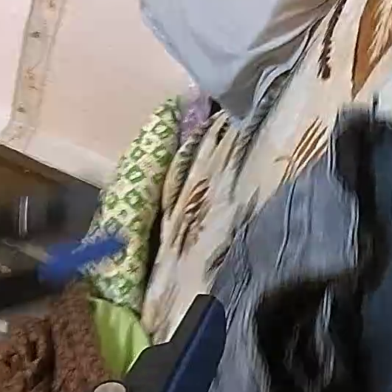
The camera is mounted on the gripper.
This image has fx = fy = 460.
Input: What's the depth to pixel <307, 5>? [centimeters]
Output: It's 54.9 centimeters away.
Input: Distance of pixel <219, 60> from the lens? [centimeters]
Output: Approximately 64.0 centimeters.
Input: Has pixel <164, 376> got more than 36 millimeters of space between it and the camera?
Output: yes
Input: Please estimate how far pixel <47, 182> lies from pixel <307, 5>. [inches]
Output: Roughly 42.1 inches in a straight line.
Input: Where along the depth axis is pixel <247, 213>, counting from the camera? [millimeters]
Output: I'd say 549 millimeters.
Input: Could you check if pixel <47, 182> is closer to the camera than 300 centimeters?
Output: yes
